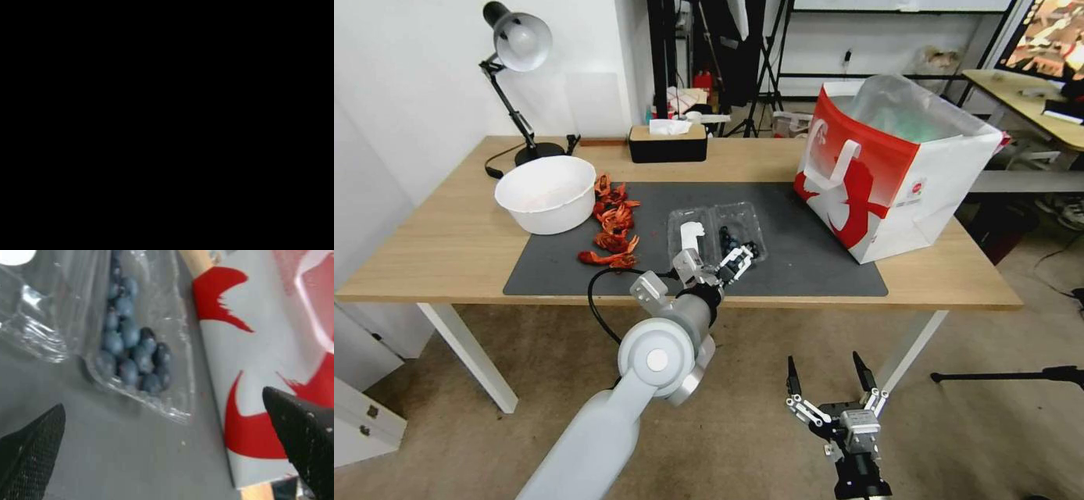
**Along the viewing direction, how far away is the bag at pixel column 300, row 351? (Unit: m)**
0.333 m

**Distance to point column 82, row 258 exceeds distance to point column 120, row 488 by how much? (Unit: m)**
0.028 m

**Point column 258, row 408 is how far from the camera? (Unit: m)**
0.356 m

**Quick one: depth of point column 20, row 355? (Unit: m)**
0.127 m

